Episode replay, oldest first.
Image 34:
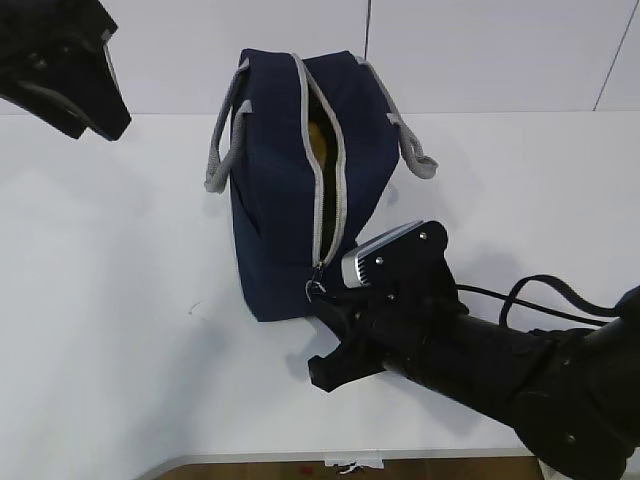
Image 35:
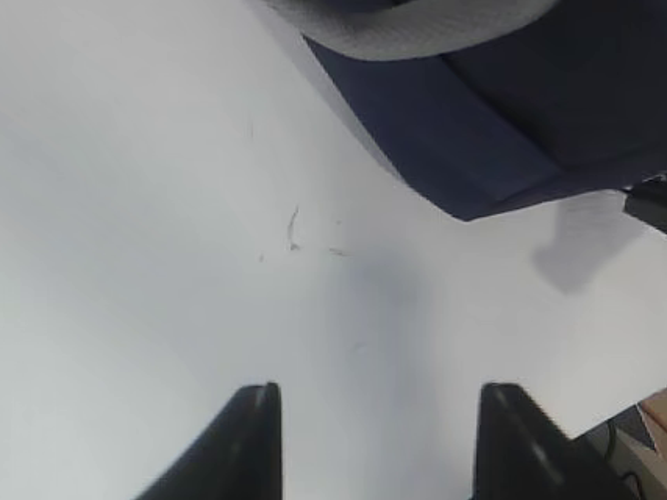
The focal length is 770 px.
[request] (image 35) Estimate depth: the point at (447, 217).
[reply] Roughly 12.4 inches from the viewpoint.
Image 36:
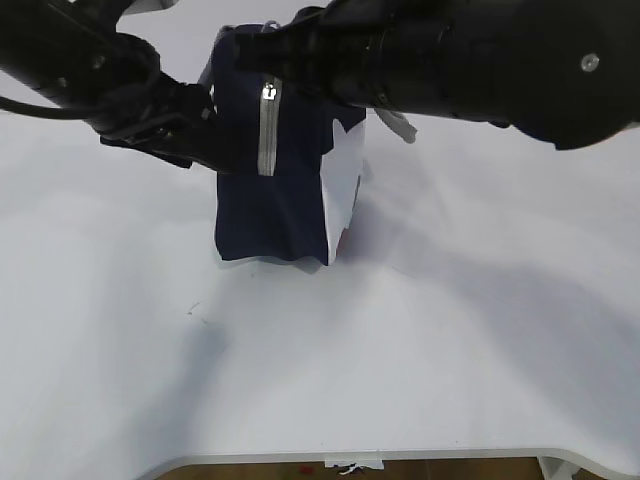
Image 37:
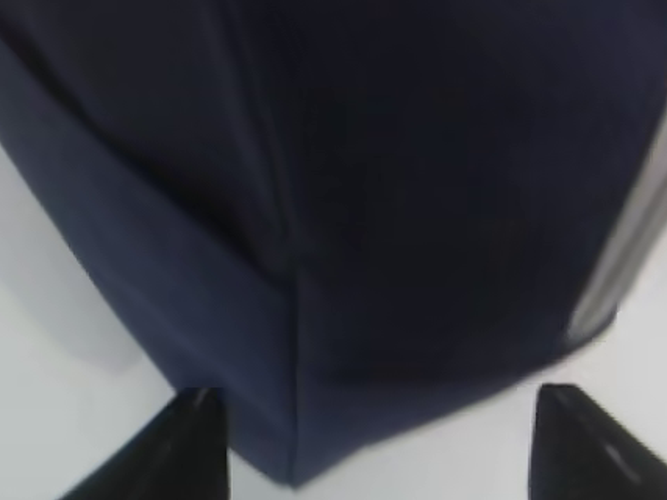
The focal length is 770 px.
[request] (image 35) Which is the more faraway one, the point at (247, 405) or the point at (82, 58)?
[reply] Looks like the point at (82, 58).
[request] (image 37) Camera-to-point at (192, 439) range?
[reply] About 3.9 inches.
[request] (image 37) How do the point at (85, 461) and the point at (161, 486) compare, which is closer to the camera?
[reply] The point at (161, 486) is closer.
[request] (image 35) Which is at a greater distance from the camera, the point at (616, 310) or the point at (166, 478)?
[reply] The point at (616, 310) sits farther back.
